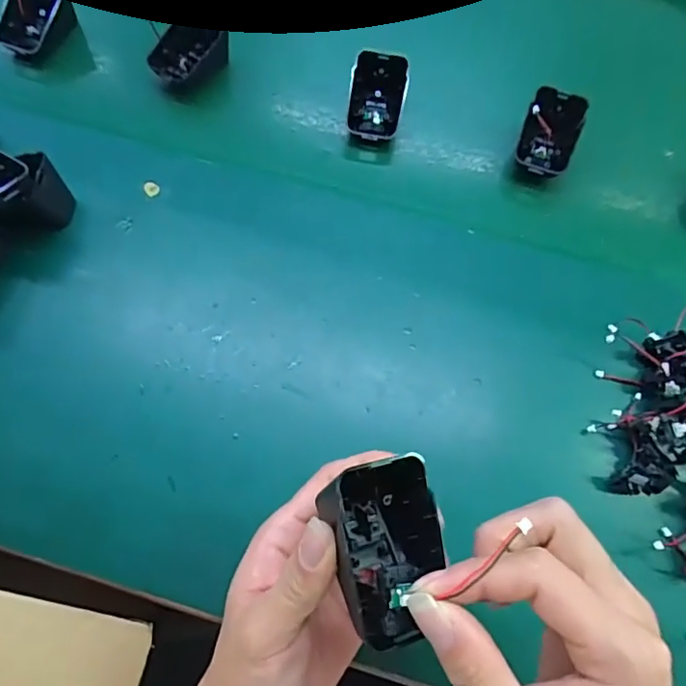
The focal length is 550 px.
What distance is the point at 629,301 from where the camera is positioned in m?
0.40

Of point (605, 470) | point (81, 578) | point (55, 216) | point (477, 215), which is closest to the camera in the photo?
point (81, 578)

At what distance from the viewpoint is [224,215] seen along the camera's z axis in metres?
0.41

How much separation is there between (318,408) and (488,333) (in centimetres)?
13.3

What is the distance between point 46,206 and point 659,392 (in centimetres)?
42.8

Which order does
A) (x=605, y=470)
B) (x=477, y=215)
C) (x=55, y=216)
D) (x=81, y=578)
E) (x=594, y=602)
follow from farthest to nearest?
(x=477, y=215), (x=55, y=216), (x=605, y=470), (x=81, y=578), (x=594, y=602)

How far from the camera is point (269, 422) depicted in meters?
0.35

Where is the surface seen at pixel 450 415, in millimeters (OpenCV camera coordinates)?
(70, 48, 361)

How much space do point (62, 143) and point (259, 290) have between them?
21.6cm

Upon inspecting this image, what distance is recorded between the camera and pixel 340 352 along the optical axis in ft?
1.23

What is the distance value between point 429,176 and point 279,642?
14.02 inches

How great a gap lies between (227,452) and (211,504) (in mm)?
32

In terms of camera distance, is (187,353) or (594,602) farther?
(187,353)

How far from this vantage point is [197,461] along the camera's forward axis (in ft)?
1.12

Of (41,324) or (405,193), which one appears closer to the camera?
(41,324)

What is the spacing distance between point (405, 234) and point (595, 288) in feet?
0.48

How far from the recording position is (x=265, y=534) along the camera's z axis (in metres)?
0.25

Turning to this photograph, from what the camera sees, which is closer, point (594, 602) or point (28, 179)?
point (594, 602)

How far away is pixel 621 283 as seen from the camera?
1.337 ft

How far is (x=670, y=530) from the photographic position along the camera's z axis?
33.7cm

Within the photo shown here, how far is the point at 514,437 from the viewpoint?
35.8 cm

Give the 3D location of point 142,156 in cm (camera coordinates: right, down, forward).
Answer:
(-15.8, -14.7, 43.4)

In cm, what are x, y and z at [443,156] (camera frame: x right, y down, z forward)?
(8.4, -15.6, 46.0)
